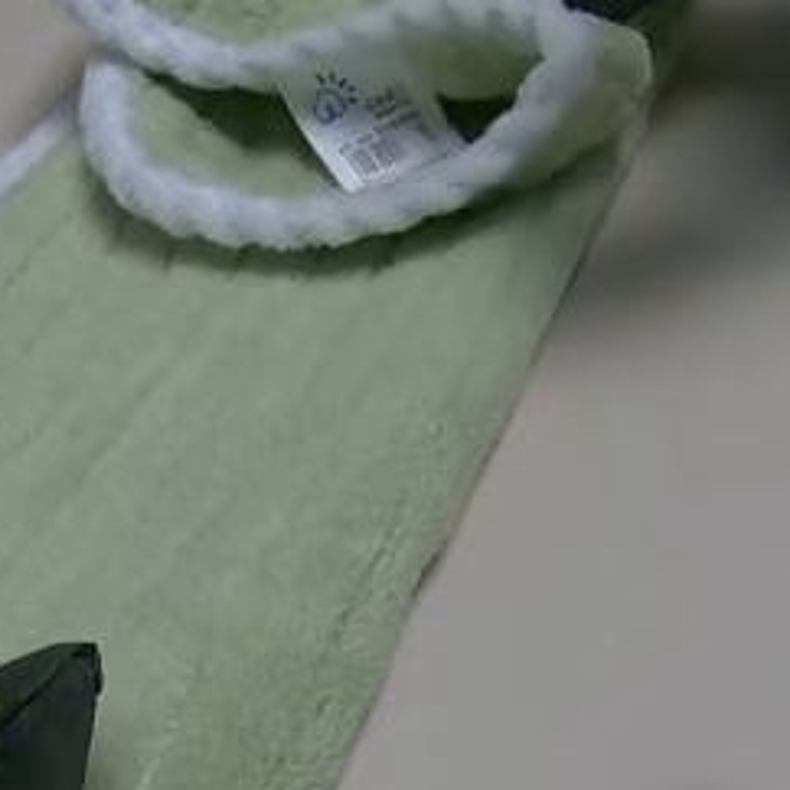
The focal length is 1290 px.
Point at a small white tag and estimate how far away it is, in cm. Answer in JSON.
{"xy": [377, 125], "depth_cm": 24.3}
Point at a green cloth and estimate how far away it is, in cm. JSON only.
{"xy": [194, 458], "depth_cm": 21.3}
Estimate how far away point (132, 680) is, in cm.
18.4
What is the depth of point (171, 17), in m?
0.249
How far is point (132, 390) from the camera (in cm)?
22.6
